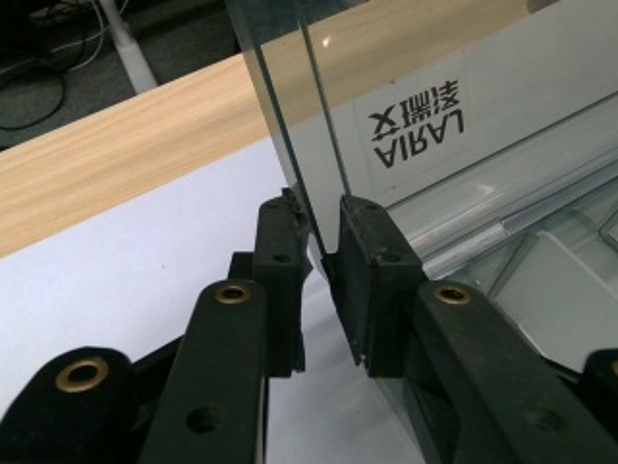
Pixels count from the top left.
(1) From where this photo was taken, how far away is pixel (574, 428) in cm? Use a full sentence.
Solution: From the viewpoint of this photo, pixel (574, 428) is 4.8 cm away.
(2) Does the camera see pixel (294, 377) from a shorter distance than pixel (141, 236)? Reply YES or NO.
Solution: YES
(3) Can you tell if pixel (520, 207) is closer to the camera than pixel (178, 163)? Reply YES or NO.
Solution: YES
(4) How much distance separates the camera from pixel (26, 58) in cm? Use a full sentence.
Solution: Measured from the camera, pixel (26, 58) is 138.1 cm away.
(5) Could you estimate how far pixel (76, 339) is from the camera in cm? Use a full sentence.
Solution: The z-distance from the camera to pixel (76, 339) is 14.3 cm.
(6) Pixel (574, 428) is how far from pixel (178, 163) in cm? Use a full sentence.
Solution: The Euclidean distance from pixel (178, 163) to pixel (574, 428) measures 20.4 cm.
